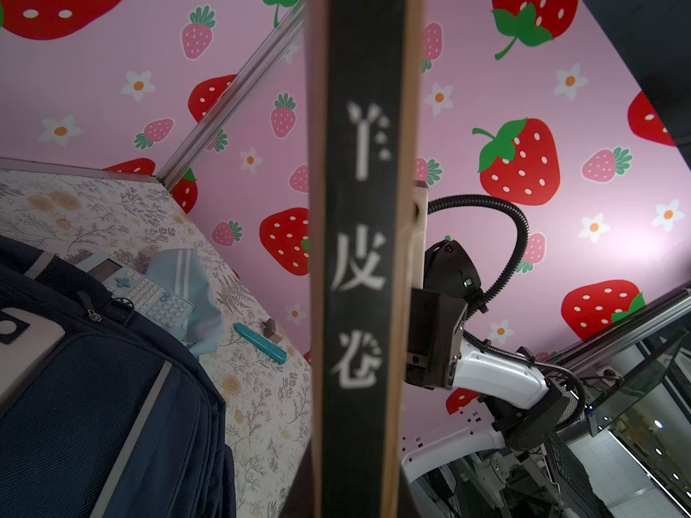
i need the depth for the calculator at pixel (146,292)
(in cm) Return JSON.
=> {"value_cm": 47.3}
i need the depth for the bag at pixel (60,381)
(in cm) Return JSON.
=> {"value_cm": 27.9}
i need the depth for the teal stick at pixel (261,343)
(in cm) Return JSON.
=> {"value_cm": 65.1}
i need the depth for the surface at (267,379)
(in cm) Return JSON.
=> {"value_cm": 61.1}
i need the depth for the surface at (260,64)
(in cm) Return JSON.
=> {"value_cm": 71.0}
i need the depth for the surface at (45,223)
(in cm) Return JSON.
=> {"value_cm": 45.1}
